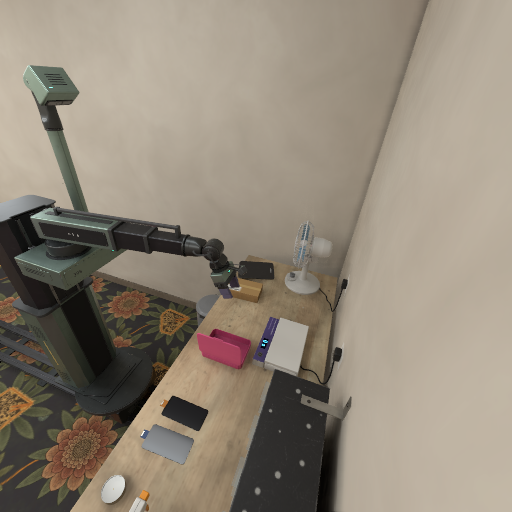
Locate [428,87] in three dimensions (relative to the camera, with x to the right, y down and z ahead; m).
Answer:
(0.436, -0.426, 0.652)

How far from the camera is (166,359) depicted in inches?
78.83

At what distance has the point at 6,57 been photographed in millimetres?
1739

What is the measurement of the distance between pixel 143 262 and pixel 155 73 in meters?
1.495

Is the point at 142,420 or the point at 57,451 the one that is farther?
the point at 57,451

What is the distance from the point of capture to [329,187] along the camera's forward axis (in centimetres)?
147.2

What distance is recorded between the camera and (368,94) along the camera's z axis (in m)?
1.198

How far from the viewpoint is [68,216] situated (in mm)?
966

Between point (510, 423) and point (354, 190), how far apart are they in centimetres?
139.5

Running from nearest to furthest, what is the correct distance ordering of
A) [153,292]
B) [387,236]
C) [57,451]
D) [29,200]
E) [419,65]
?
1. [387,236]
2. [419,65]
3. [29,200]
4. [57,451]
5. [153,292]

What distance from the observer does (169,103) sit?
1530mm

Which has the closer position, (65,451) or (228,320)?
(228,320)

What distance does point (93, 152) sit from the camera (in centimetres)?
190.8

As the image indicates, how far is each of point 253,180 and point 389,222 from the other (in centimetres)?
105.1

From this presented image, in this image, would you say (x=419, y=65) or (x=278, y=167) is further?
(x=278, y=167)

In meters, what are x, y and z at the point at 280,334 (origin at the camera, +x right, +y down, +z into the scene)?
(0.110, 0.351, 1.154)

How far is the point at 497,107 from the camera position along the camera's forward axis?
30.2 cm

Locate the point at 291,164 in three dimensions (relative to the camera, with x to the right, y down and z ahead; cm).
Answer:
(20.3, -52.4, 147.7)

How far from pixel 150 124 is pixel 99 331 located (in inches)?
51.58

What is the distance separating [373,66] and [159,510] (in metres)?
1.776

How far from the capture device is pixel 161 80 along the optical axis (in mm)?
1477

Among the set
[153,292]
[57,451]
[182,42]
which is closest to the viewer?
[182,42]

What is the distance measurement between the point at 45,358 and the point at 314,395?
2138 millimetres
